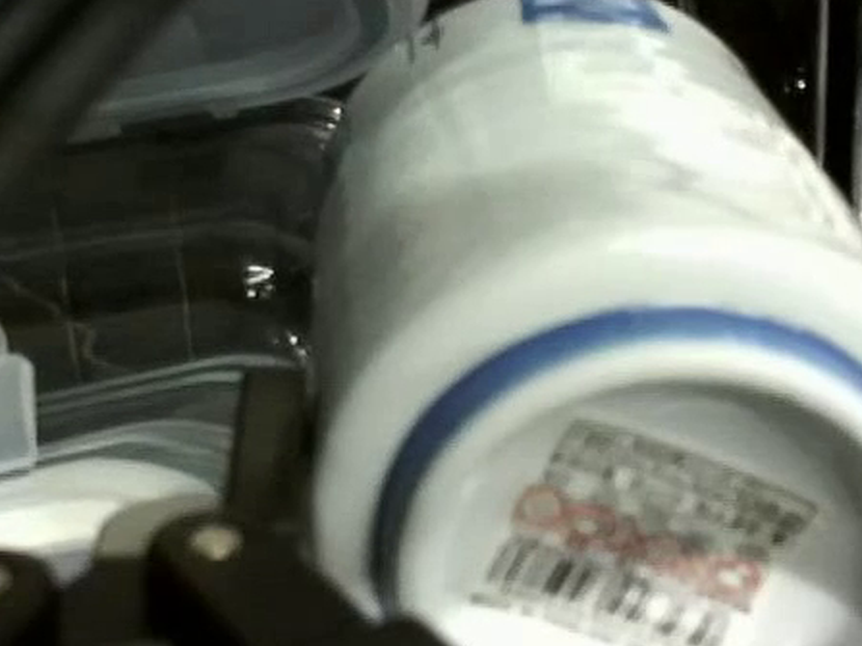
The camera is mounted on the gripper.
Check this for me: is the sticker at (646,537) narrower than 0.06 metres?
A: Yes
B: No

A: Yes

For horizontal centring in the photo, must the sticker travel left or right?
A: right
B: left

B: left

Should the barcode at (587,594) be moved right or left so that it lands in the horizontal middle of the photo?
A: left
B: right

A: left

